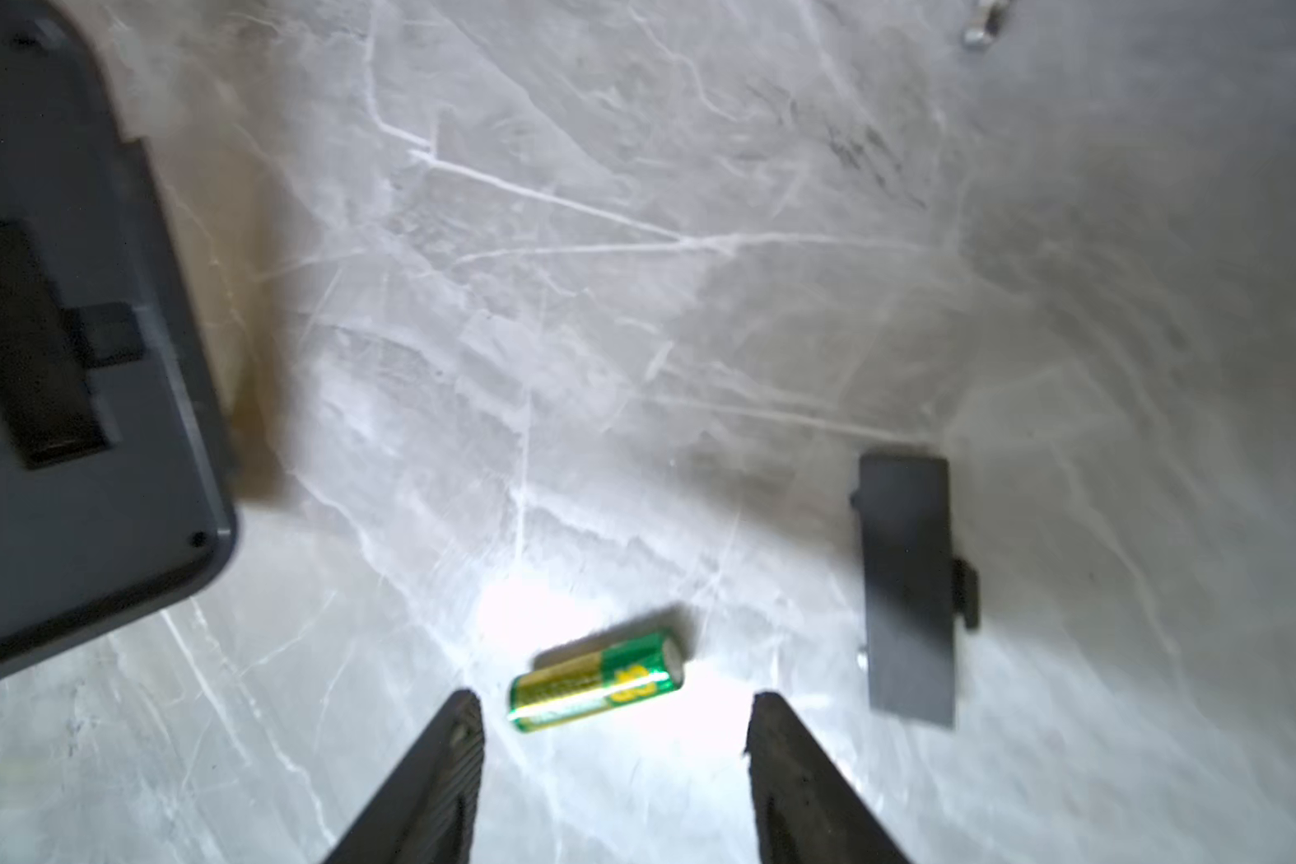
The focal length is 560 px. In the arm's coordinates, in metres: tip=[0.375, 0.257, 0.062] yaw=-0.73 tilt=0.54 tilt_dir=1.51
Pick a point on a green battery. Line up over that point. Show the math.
Green battery: pixel (639, 670)
Where the gripper would land: (683, 607)
Error right in the picture ≈ -0.009 m
Error up in the picture ≈ -0.013 m
Picture right, in the arm's axes = (cos(yaw), sin(yaw)) = (cos(-0.73), sin(-0.73)) = (0.745, -0.667)
Picture up, in the arm's axes = (-sin(yaw), cos(yaw)) = (0.667, 0.745)
Move = error right * picture right + error up * picture up = -0.009 * (0.745, -0.667) + (-0.013) * (0.667, 0.745) = (-0.015, -0.004) m
Goal = tip + move = (0.375, 0.257) + (-0.015, -0.004) = (0.360, 0.253) m
Length of the move = sqrt((-0.015)^2 + (-0.004)^2) = 0.016 m
Lined up to begin with (within 0.02 m)? 0.016 < 0.02, so yes
